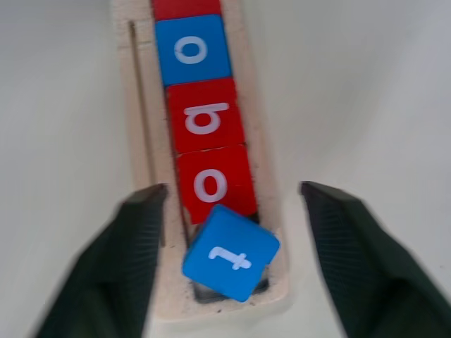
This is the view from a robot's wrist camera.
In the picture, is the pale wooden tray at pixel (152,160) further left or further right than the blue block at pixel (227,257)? left
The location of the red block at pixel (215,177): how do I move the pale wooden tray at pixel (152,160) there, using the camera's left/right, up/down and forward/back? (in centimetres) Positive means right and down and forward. (+2.8, +0.8, -0.7)
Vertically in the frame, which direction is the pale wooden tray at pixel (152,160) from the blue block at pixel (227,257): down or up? up
